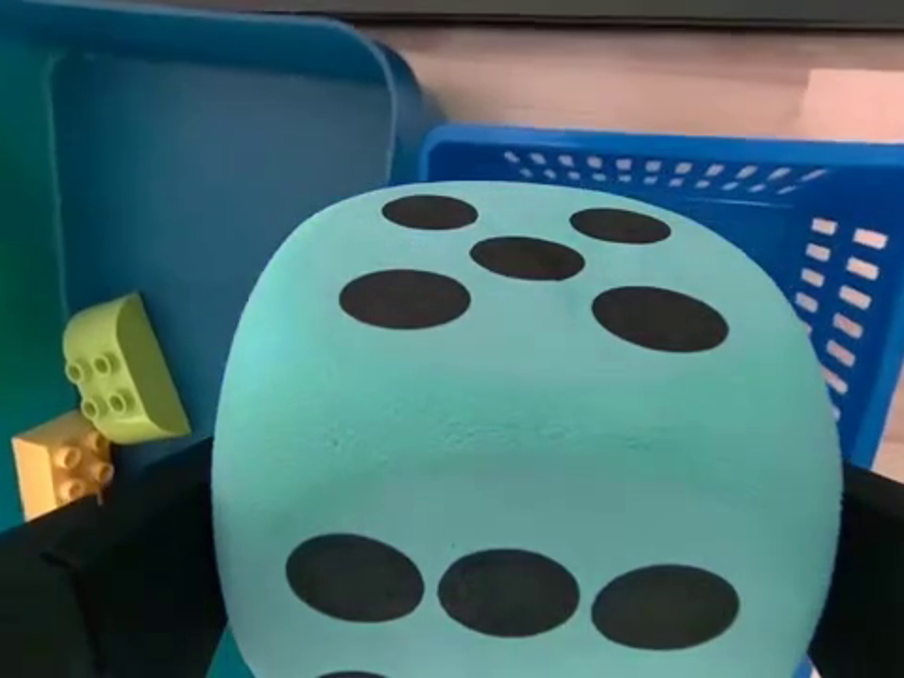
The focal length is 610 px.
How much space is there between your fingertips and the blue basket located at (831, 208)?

0.112 m

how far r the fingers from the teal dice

0.040 m

